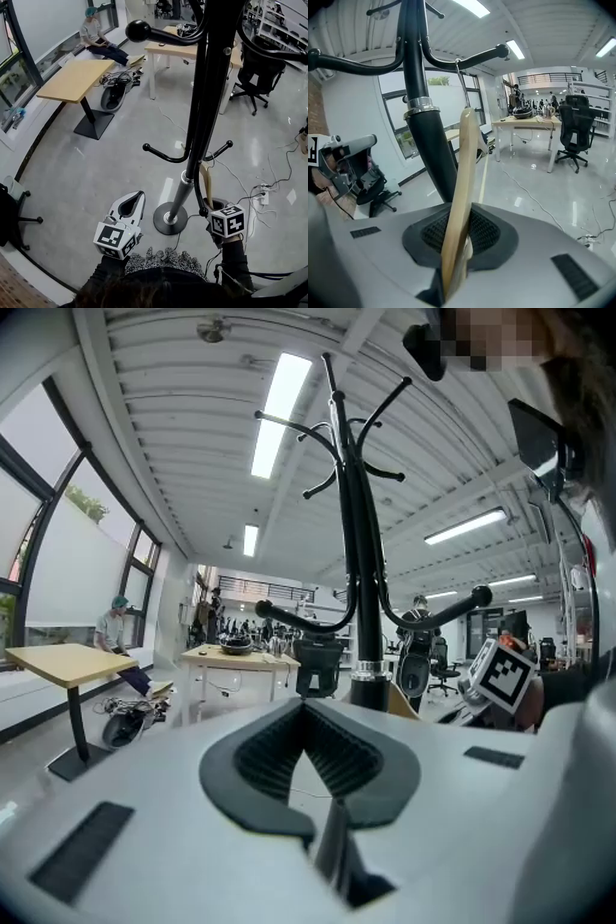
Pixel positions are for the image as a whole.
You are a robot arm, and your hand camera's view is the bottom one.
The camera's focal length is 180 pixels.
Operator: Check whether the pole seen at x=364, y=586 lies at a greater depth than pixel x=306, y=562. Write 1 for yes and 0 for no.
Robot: 0
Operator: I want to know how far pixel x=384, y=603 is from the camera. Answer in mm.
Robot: I'd estimate 219 millimeters.
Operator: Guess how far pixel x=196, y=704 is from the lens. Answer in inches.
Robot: Approximately 73.5 inches.
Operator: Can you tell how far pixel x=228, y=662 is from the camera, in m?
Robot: Its depth is about 1.335 meters.
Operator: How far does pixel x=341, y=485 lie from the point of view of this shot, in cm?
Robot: Pixel x=341, y=485 sits about 27.0 centimeters away.
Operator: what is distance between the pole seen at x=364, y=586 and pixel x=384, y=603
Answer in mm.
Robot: Approximately 35 millimeters.
